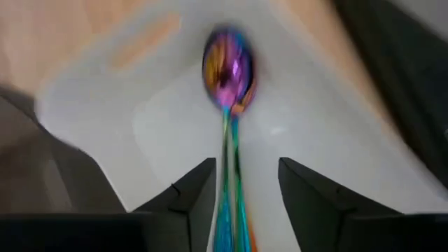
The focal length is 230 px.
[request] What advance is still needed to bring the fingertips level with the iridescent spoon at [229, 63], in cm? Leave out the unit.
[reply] 7.0
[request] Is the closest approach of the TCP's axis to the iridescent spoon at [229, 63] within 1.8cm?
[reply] no
